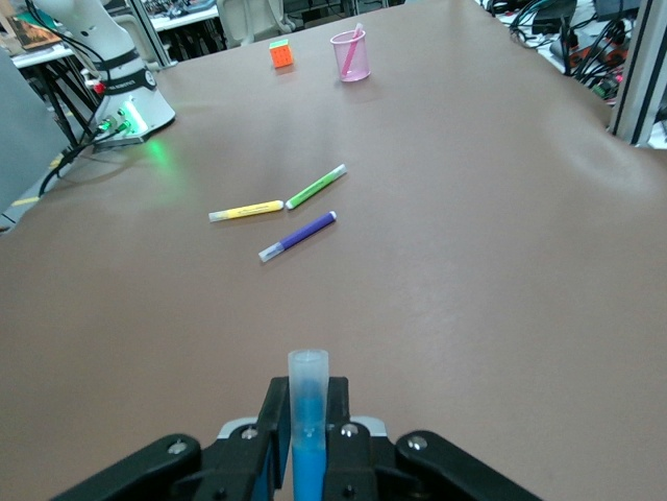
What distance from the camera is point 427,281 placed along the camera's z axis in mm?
496

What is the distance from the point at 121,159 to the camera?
101.3cm

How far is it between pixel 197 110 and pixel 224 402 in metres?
0.96

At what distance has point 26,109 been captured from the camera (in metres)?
1.03

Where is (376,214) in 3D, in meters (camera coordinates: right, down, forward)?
(0.062, -0.057, 0.614)

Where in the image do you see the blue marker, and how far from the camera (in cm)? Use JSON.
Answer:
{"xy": [309, 418], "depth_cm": 14.3}

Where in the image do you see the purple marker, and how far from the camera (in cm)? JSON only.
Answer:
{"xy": [298, 236], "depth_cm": 60.1}

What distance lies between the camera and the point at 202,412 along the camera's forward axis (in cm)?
42.9

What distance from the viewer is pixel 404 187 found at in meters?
0.65

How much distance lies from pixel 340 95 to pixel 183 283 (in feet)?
2.11

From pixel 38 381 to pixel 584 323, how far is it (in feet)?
2.14

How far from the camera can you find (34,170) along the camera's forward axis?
1.02 meters

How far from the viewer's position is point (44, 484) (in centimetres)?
40.8

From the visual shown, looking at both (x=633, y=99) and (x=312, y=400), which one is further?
(x=633, y=99)

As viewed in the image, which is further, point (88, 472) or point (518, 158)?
point (518, 158)

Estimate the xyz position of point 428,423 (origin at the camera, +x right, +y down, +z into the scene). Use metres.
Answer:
(0.086, 0.158, 0.371)

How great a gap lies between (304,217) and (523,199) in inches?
12.85

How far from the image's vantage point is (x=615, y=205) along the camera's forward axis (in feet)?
1.71

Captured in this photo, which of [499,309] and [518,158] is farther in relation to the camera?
[518,158]
